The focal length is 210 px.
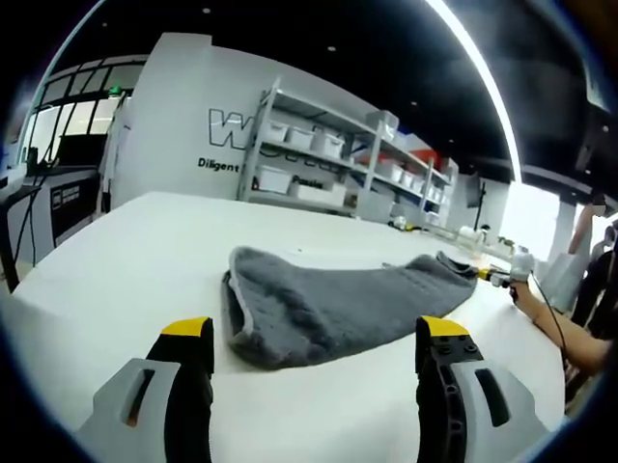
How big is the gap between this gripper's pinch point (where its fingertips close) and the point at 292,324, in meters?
0.070

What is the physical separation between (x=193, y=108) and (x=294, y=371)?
2.713 m

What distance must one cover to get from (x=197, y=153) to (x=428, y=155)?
15.664ft

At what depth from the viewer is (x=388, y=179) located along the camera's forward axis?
112.44 inches

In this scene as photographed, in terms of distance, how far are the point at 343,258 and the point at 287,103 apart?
90.65 inches

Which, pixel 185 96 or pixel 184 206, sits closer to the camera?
pixel 184 206

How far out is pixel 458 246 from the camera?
3.460 ft

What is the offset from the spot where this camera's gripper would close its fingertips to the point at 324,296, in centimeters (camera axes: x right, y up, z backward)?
(1.6, -3.2, -12.5)

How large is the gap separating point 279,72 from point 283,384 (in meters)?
3.128

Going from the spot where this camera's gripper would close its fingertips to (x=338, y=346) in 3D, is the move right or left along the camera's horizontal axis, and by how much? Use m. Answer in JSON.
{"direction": "right", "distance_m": 0.025}

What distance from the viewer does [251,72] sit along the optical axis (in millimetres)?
2013

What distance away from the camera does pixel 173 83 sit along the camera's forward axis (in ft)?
4.968

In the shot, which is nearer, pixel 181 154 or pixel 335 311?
pixel 335 311

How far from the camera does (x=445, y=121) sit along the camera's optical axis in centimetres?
275.4

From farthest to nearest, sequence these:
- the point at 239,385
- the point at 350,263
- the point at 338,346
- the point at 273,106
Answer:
1. the point at 273,106
2. the point at 350,263
3. the point at 338,346
4. the point at 239,385

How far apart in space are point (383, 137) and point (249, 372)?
10.002 ft

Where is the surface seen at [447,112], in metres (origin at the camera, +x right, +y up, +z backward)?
(2.224, 1.974, -2.449)

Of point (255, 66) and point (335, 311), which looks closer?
point (335, 311)

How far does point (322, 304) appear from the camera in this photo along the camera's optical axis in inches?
8.98

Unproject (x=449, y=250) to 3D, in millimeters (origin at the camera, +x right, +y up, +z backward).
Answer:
(772, -110, -983)

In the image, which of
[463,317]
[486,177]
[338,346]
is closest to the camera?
[338,346]

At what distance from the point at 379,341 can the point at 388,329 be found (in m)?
0.026

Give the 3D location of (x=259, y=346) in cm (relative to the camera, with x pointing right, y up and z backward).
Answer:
(-4.3, -9.2, -14.1)

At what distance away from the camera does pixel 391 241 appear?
825mm

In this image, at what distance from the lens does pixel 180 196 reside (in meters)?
0.734

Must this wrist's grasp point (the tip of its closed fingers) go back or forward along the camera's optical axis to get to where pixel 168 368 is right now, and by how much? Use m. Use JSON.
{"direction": "back", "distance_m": 0.066}

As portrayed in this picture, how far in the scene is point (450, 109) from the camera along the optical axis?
2326 mm
